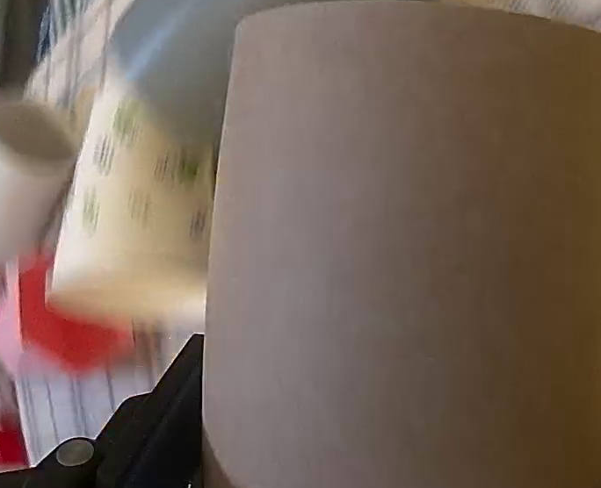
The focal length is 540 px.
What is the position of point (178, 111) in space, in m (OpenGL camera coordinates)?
(-0.039, 0.040, -0.162)

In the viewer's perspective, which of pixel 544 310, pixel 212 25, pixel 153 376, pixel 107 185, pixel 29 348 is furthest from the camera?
pixel 153 376

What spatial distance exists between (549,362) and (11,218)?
33.7 cm

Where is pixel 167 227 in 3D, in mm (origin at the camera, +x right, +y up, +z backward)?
(-46, 5, -182)

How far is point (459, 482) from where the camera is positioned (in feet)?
0.22

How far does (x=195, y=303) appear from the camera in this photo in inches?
8.70

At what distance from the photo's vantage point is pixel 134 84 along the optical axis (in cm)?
16.0

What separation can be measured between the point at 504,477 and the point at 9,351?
0.902ft

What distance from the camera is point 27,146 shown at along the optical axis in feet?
0.99

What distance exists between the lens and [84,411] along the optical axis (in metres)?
0.31

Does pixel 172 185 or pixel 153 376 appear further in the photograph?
pixel 153 376

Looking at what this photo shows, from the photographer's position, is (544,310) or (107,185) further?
(107,185)

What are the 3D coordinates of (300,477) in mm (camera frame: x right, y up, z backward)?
(-1, -33, -72)

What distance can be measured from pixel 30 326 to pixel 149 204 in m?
0.10

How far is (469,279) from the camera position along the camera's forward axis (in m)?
0.06

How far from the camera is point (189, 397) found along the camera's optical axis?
0.10 metres

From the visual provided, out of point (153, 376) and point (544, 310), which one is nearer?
point (544, 310)

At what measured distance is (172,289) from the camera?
0.612 ft

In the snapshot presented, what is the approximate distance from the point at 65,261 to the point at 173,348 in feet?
0.27

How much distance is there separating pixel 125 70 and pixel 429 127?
13.0cm

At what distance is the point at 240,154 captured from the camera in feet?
0.26

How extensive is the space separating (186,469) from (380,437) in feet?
0.15

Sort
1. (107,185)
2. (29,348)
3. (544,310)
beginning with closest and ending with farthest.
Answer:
(544,310)
(107,185)
(29,348)
